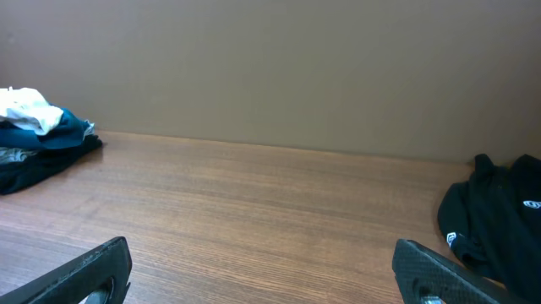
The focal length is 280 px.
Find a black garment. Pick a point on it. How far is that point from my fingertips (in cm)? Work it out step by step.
Where the fingertips would meet: at (267, 251), depth ≈ 9.5 cm
Black garment: at (21, 174), depth ≈ 48.9 cm
Ahead = object depth - fingertip depth = 48.9 - 9.5 = 39.4 cm
Right of the fingertips ≈ -44.4 cm
Down from the fingertips ≈ 0.7 cm
Distance = √(ahead² + right² + down²) = √(39.4² + (-44.4)² + 0.7²) = 59.4 cm
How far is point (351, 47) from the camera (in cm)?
51.8
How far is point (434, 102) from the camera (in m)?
0.522
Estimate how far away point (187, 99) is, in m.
0.661
